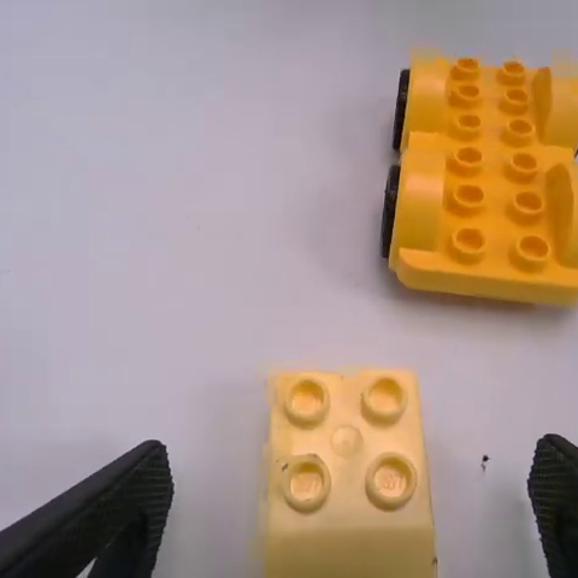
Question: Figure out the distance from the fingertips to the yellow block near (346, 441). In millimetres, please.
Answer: About 6 millimetres

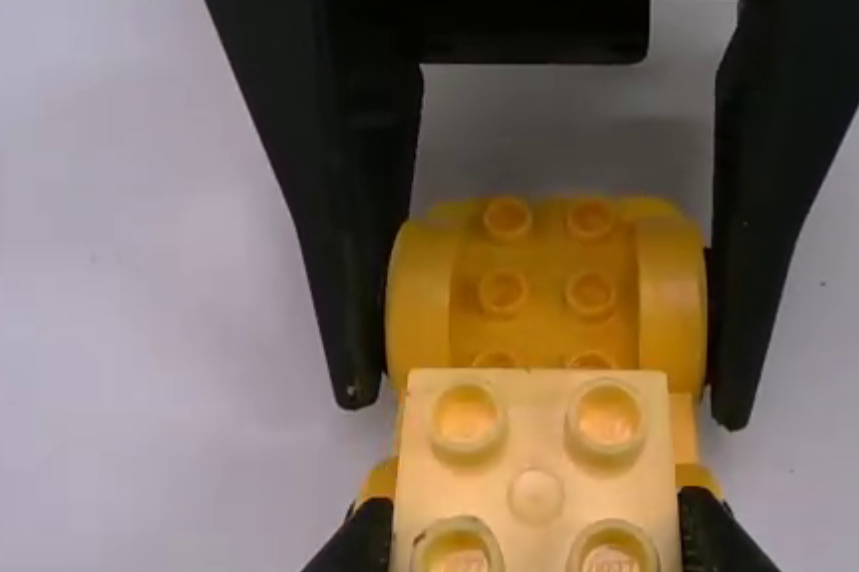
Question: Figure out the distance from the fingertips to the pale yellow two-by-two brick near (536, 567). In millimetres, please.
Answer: About 14 millimetres

